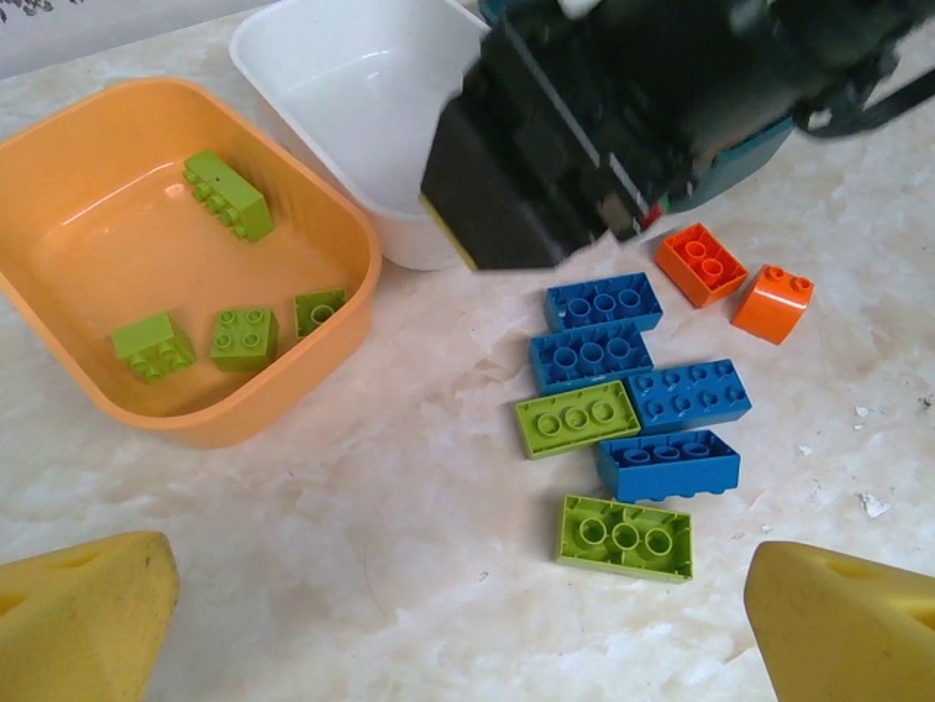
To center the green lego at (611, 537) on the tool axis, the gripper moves 73mm right and 131mm down.
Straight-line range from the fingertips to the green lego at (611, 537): 209mm.
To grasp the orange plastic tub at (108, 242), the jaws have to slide left.
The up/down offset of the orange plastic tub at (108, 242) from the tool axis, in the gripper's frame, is 27mm down.
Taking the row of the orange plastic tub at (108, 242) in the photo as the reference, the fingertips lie below it.
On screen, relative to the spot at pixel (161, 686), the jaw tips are higher.
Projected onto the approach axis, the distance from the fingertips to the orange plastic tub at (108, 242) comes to 306mm.
